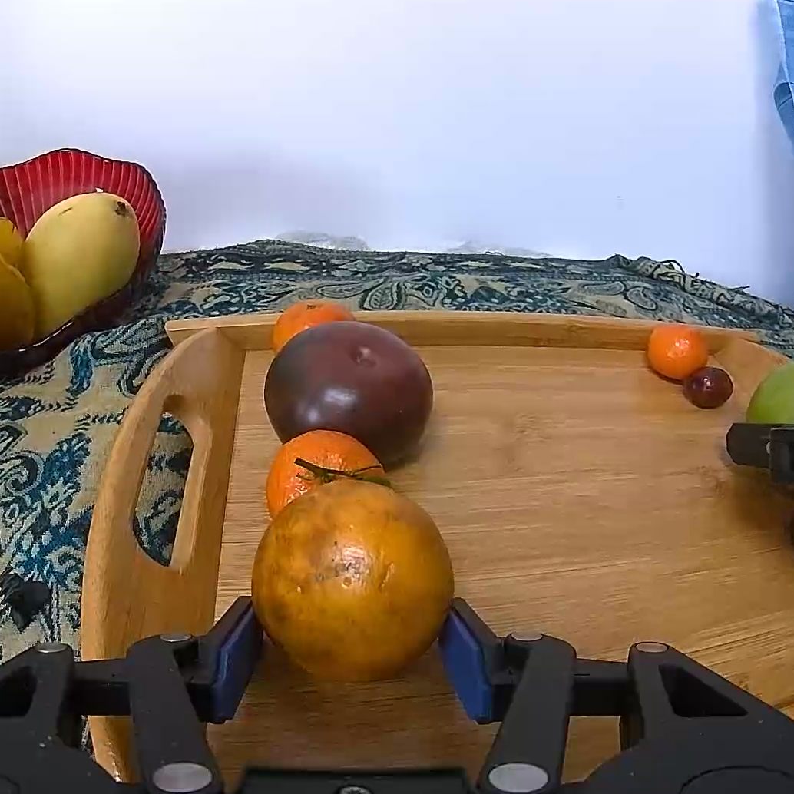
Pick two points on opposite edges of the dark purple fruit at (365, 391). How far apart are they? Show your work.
True size ~ 6.4 cm
Edge pixels: (267, 371), (432, 405)
Apparent size = sqrt((432 - 267)**2 + (405 - 371)**2) = 168 px
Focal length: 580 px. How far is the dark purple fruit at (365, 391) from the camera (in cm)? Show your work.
Distance from the camera = focal length * true size / apparent size = 580 * 6.4 / 168 = 22.1 cm
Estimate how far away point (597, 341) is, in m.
0.31
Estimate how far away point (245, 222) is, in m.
0.54
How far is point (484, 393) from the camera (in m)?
0.27
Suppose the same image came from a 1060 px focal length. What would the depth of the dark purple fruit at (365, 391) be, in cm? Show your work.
Distance from the camera = focal length * true size / apparent size = 1060 * 6.4 / 168 = 40.4 cm
